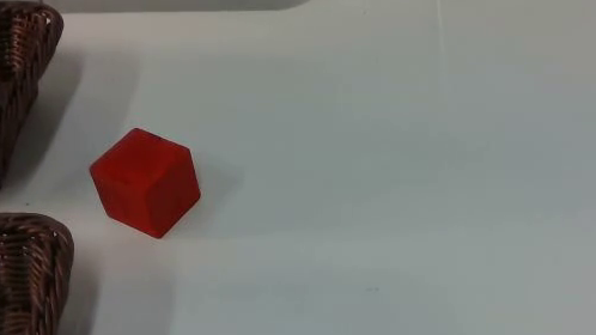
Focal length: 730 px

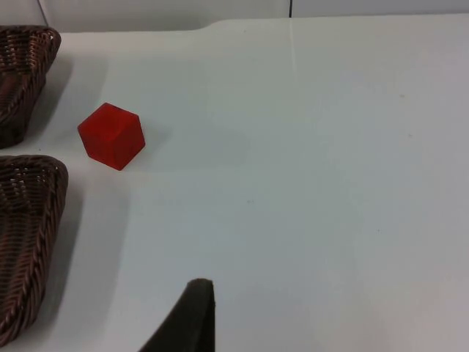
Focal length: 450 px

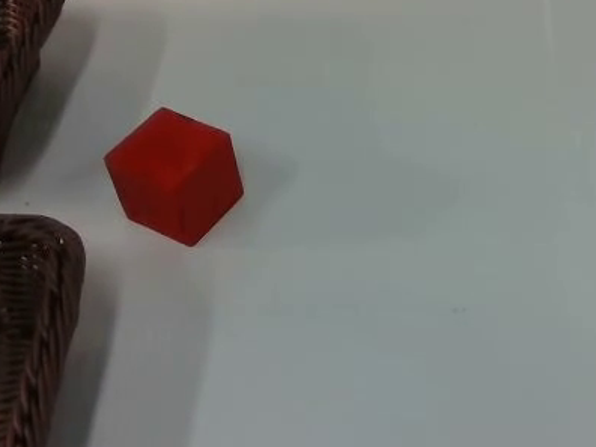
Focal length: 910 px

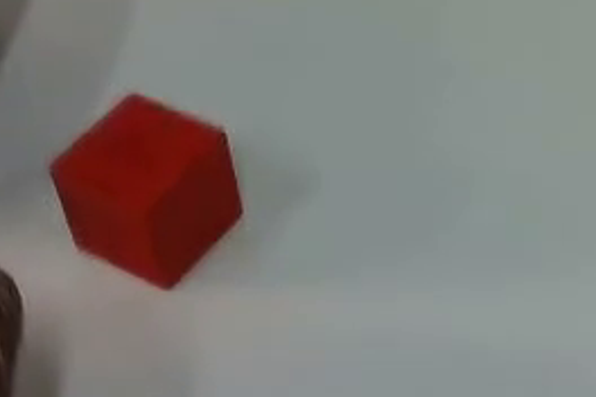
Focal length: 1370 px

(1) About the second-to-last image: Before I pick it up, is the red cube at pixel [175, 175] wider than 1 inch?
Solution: yes
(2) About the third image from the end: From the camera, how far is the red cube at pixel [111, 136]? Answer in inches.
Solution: 19.5 inches
